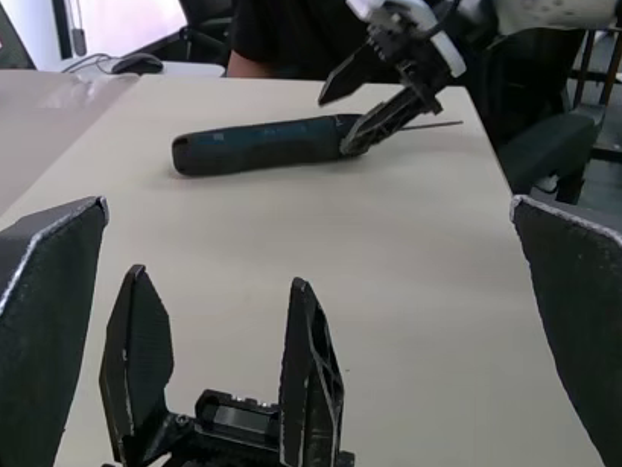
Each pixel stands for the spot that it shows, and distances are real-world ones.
Q: What's the as-the-crow-flies distance from pixel (575, 210) to pixel (78, 288)?
A: 2.9 inches
Q: Could you check if pixel (148, 335) is closer to the camera than 10 inches?
A: Yes
Q: Would you say pixel (575, 210) sits under 1.5 inches away from the camera?
A: No
Q: Which is further into the scene, pixel (561, 216) or pixel (333, 458)?
A: Pixel (333, 458)
Q: Determine whether pixel (78, 288) is positioned farther from the camera than pixel (300, 379).
A: No
Q: need distance pixel (561, 216) to pixel (140, 78)
A: 27.9 inches
Q: How long would a straight line from pixel (148, 335) to pixel (333, 458) be?
A: 2.6 inches
Q: Compute the depth of pixel (140, 78) in camera coordinates.
A: 28.5 inches
